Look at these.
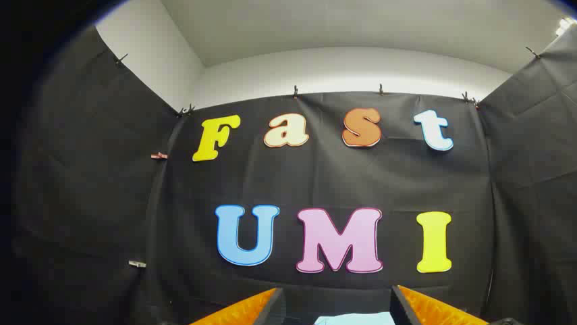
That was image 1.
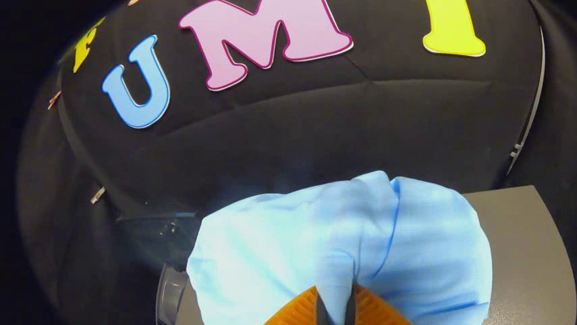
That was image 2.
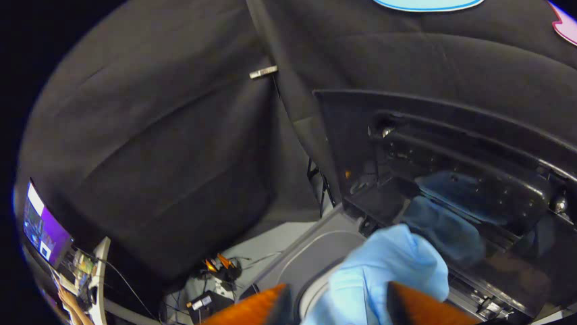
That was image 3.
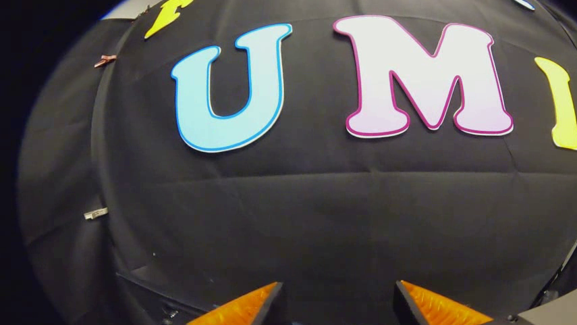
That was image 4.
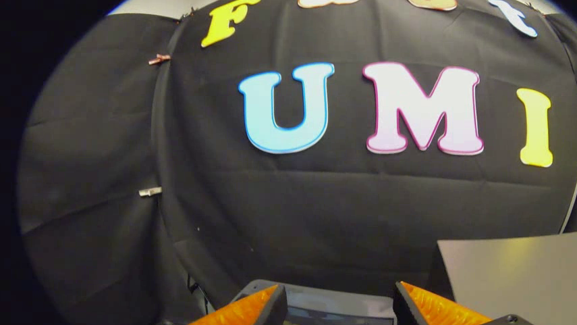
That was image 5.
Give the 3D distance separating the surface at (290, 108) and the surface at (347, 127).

Roughly 18.6 cm.

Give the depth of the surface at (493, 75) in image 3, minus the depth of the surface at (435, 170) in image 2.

-30.1 cm.

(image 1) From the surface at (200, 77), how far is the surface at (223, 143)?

Roughly 182.1 cm.

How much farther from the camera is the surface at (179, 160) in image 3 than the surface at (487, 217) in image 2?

61.9 cm.

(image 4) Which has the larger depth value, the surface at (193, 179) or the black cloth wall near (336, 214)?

The surface at (193, 179).

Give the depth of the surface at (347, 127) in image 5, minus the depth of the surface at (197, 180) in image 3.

-27.4 cm.

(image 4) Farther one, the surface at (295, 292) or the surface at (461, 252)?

The surface at (295, 292).

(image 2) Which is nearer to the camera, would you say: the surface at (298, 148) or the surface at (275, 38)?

The surface at (275, 38).

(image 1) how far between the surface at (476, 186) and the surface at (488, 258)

Roughly 38.9 cm.

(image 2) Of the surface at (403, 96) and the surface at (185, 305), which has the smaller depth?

The surface at (185, 305).

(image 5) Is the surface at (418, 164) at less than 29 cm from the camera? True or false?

False.

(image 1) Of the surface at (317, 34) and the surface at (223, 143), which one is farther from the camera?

The surface at (317, 34).

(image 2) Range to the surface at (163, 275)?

Roughly 44.0 cm.

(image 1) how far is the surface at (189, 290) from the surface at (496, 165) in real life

Roughly 166.5 cm.

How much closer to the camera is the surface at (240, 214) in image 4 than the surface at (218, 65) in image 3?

27.0 cm.

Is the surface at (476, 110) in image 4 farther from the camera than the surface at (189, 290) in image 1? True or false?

False.

